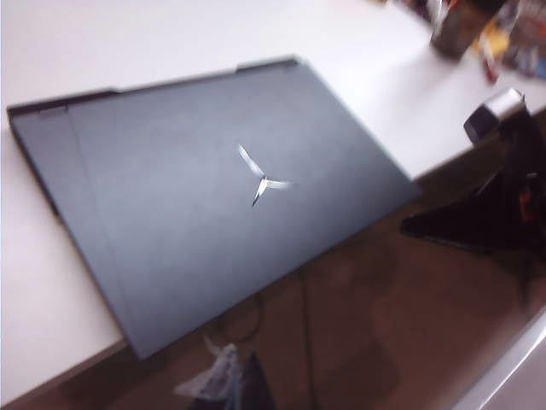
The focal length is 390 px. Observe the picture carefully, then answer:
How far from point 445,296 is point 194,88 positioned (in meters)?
1.24

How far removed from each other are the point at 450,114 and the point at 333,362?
77.5cm

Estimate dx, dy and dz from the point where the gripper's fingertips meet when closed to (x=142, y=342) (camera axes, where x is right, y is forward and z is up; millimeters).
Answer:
(-90, 188, -61)

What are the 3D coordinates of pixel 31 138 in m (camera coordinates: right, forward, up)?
(-0.220, 0.344, 0.059)

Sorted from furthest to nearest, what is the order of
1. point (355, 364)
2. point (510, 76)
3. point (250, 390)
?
1. point (355, 364)
2. point (510, 76)
3. point (250, 390)

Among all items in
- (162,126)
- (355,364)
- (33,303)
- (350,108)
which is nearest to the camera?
(33,303)

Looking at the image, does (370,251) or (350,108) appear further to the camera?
(370,251)

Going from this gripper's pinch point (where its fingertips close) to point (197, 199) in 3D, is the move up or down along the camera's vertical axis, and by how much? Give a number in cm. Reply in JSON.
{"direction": "up", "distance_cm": 4.4}

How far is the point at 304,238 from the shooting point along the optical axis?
1.248 feet

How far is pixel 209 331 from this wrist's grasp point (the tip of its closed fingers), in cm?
102.8

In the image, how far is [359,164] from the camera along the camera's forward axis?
1.533ft

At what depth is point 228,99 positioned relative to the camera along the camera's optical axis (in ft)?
1.49

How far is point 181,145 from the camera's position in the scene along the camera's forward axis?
39.4cm

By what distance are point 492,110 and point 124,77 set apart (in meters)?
0.38

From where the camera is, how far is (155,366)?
97.3 cm

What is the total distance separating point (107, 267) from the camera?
30.4 cm

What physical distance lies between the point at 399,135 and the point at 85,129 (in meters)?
0.40

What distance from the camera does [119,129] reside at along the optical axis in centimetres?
38.1

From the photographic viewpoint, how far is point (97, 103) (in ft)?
1.28

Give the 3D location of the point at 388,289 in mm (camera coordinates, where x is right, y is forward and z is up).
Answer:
(366, 1310, -283)

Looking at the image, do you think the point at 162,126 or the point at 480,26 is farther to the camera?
the point at 480,26

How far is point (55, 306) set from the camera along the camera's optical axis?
0.962ft

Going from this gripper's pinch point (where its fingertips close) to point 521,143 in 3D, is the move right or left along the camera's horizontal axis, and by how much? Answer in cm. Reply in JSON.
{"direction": "right", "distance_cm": 20.4}

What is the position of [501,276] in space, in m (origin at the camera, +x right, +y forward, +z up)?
(0.858, 1.513, -0.273)

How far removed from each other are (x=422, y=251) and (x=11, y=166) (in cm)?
137.1

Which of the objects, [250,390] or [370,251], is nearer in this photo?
[250,390]

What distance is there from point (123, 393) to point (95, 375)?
0.261ft
